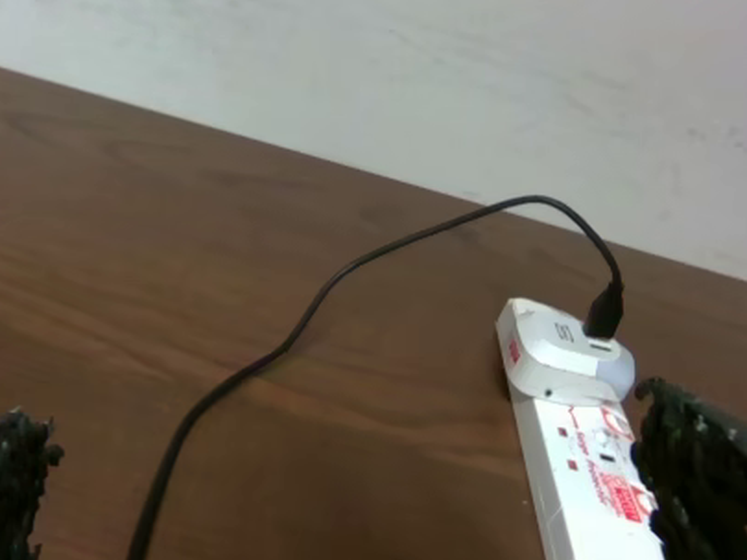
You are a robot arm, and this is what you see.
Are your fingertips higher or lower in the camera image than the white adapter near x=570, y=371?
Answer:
lower
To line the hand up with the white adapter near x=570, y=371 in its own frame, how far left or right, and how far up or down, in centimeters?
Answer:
right 13.5 centimetres, then down 13.1 centimetres
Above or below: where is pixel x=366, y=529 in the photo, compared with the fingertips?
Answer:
below
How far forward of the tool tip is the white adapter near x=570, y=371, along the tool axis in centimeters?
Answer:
~19.8 centimetres
